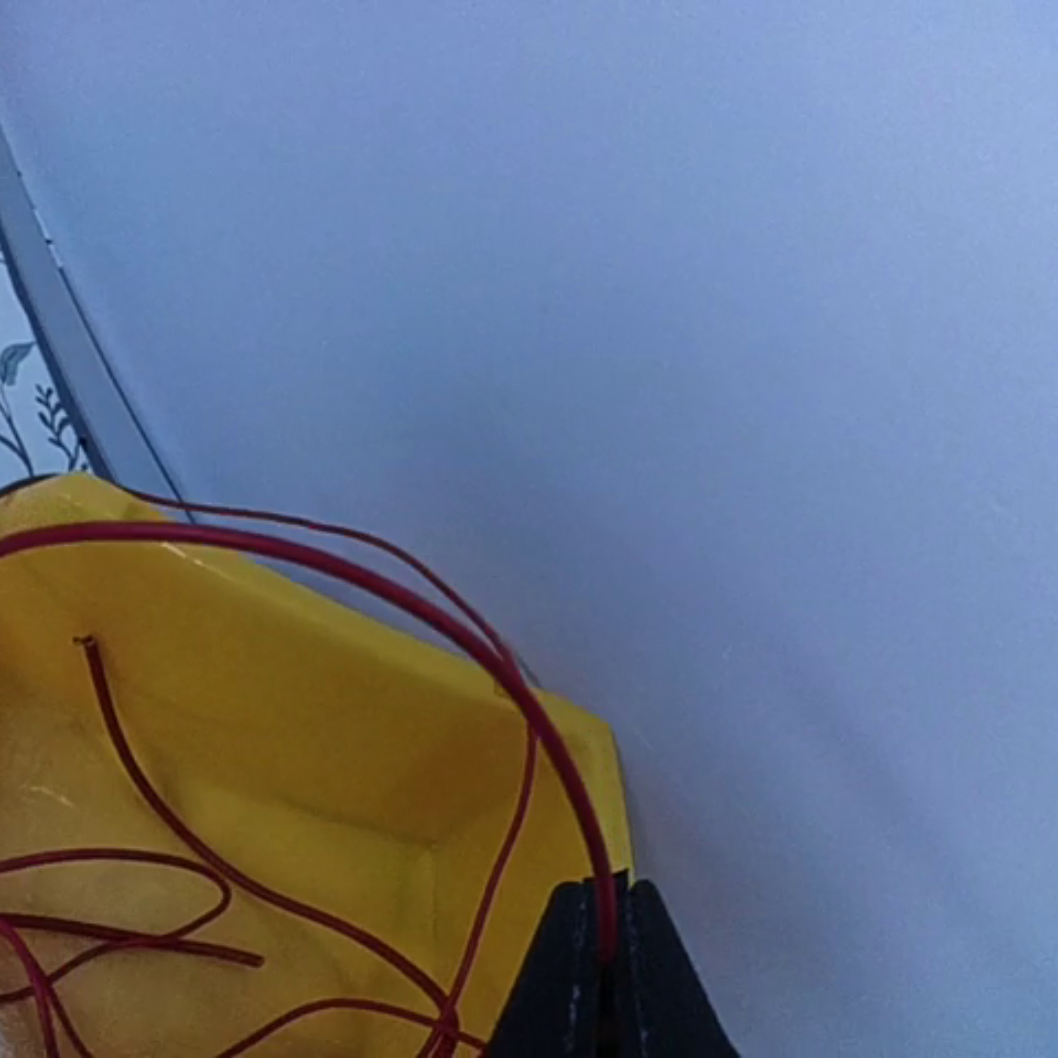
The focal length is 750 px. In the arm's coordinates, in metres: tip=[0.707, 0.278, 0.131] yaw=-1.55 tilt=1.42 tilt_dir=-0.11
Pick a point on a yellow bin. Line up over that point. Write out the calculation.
Yellow bin: pixel (333, 750)
Where the gripper would land: (293, 1029)
Error right in the picture ≈ -0.019 m, after correcting for the viewing angle (in raw pixels, the point is right of the landing spot)
Error up in the picture ≈ 0.060 m
Picture right, in the arm's axes = (cos(yaw), sin(yaw)) = (cos(-1.55), sin(-1.55)) = (0.021, -1.000)
Picture up, in the arm's axes = (-sin(yaw), cos(yaw)) = (1.000, 0.021)
Move = error right * picture right + error up * picture up = -0.019 * (0.021, -1.000) + 0.060 * (1.000, 0.021) = (0.060, 0.020) m
Goal = tip + move = (0.707, 0.278) + (0.060, 0.020) = (0.767, 0.298) m
Distance to move = sqrt(0.060^2 + 0.020^2) = 0.063 m
Lined up before moving (within 0.02 m)? 0.063 >= 0.02, so no
